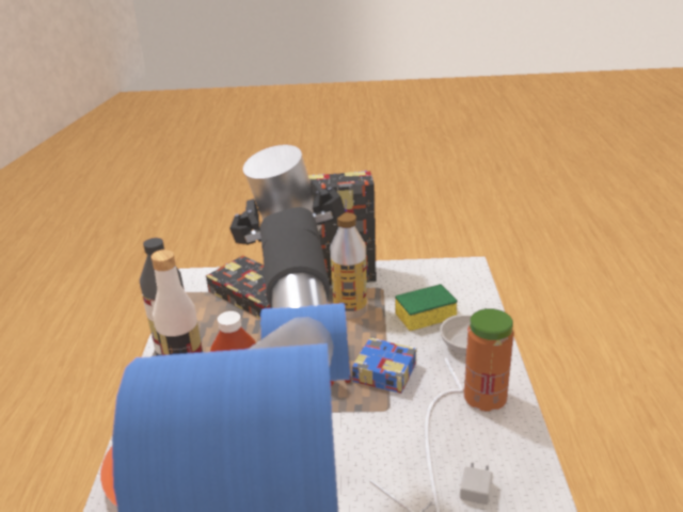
Operator: How far does the box at (384, 365) lie from the point of view of this shot?
Robot: 103.9 centimeters
Operator: Farther one, the spot at (583, 365) or the charger at (476, 484)?
Robot: the spot at (583, 365)
Operator: Can you measure the jar at (488, 360) to the charger at (476, 484)?
Robot: 16.7 centimeters
